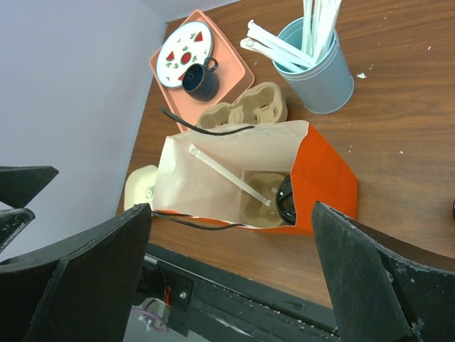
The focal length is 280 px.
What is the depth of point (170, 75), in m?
0.821
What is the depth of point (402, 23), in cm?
52.3
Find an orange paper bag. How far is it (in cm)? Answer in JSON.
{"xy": [190, 188], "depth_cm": 43.7}
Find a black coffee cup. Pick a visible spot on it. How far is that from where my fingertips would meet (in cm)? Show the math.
Where the fingertips would meet: pixel (230, 209), depth ≈ 14.9 cm
Black coffee cup: pixel (201, 82), depth ≈ 66.4 cm
Forward = object depth − fingertip depth = 66.4 − 14.9 = 51.5 cm
Right of the fingertips ≈ -7.4 cm
Down from the fingertips ≈ -23.9 cm
Total distance = √(forward² + right² + down²) = √(51.5² + (-7.4)² + (-23.9)²) = 57.3 cm
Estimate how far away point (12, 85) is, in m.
0.632
